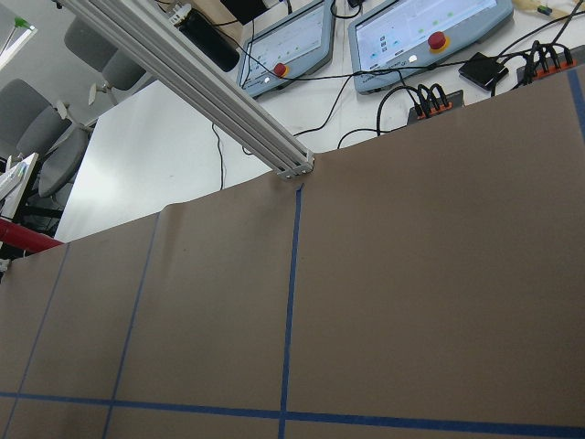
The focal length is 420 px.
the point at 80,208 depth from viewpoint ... 58.5in
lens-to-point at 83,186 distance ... 61.2in
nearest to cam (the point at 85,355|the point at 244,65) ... The point at 85,355
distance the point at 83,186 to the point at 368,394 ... 55.3in
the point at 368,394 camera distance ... 19.5in
